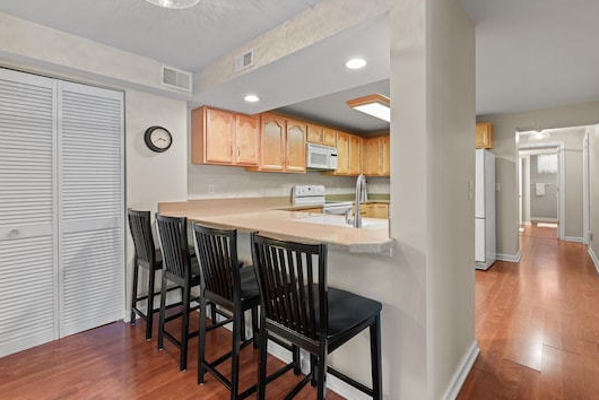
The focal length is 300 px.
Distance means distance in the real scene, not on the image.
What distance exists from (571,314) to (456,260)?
202 cm

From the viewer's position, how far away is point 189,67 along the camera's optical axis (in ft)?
9.29

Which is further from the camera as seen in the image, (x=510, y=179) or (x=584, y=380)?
(x=510, y=179)

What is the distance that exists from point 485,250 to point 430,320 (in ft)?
11.2

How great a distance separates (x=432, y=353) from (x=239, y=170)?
3.11m

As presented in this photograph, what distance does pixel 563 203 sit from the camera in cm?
661

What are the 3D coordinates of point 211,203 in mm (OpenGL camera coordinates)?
(-1053, -39, -3634)

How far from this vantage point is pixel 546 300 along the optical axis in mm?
3274

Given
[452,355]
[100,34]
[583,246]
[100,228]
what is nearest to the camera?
[452,355]

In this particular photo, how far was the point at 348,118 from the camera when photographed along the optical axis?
4826 millimetres

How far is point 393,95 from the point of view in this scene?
1522 mm

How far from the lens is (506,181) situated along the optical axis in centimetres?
479

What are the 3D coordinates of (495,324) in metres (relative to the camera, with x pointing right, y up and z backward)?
(1.70, -1.08, -2.71)

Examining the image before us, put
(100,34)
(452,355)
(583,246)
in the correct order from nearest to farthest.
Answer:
(452,355) → (100,34) → (583,246)

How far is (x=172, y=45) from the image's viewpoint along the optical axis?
7.84 ft

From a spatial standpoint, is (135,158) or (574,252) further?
(574,252)

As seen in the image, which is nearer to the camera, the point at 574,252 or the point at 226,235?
the point at 226,235

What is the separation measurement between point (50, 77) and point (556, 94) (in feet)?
17.4

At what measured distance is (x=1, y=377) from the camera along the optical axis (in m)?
1.98

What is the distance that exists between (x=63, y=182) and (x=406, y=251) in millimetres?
2612

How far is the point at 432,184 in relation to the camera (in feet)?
4.88

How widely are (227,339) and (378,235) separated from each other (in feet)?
5.18

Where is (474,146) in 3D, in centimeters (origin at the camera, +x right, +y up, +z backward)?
(126, 39, -221)
